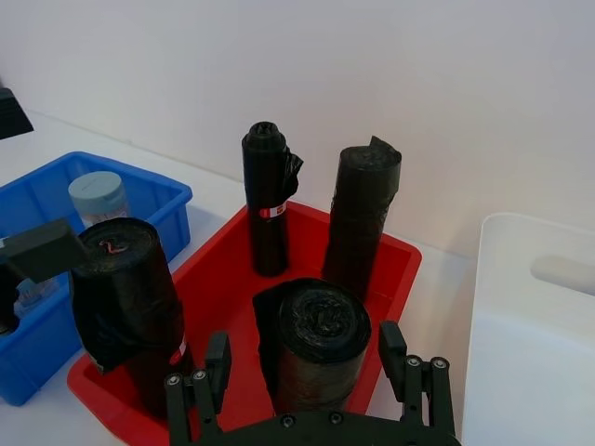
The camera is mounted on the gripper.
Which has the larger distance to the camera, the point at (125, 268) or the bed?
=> I can't answer that: there isn't a bed in the photo.
How far away from the viewer does the point at (382, 191) sit?
=> 10.8 in
Give a pixel on a white box, and its distance along the optical axis in inches.
=> (521, 353), 13.0 in
distance from camera to the point at (573, 190)?
=> 13.4 in
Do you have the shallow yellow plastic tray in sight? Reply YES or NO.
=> NO
